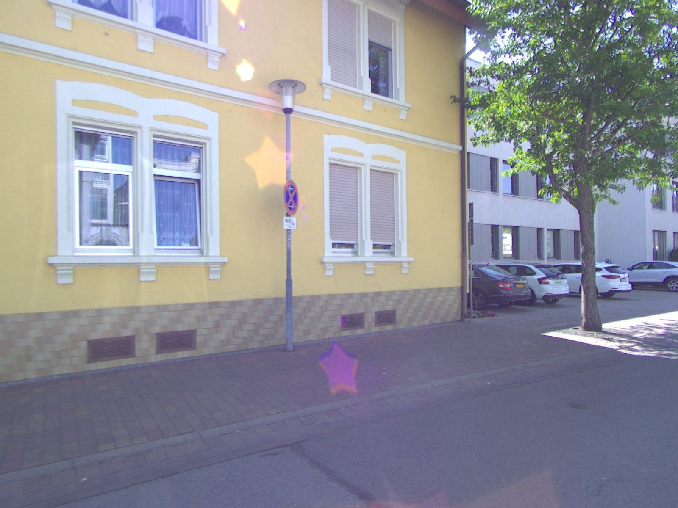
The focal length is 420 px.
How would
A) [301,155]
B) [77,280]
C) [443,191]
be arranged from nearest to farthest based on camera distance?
[77,280]
[301,155]
[443,191]

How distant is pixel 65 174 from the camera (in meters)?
5.59

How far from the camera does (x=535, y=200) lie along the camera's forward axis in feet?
78.7

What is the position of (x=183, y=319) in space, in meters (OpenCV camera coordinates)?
(-2.45, 0.99, 6.46)

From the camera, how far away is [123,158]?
6.19 metres

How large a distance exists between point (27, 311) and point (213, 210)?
114 inches

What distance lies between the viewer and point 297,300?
7784 mm

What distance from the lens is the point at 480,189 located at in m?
20.9

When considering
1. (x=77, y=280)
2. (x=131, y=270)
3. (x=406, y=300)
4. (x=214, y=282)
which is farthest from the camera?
(x=406, y=300)

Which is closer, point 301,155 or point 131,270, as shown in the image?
point 131,270

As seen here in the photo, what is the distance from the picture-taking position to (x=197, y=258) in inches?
262

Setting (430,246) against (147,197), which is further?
(430,246)

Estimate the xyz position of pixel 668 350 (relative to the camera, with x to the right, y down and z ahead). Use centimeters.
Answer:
(536, 152, 705)

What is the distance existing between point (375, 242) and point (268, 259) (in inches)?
117

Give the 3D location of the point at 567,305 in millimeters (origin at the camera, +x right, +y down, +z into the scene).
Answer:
(6975, 1511, 13082)

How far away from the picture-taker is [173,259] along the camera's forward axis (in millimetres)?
6414

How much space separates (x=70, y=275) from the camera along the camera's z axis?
219 inches

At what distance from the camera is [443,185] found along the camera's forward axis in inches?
411

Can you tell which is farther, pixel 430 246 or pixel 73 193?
pixel 430 246

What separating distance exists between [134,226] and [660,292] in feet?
67.6

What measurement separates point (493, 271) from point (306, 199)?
764cm

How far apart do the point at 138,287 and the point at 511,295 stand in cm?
1194

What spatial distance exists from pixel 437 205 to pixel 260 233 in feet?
15.9
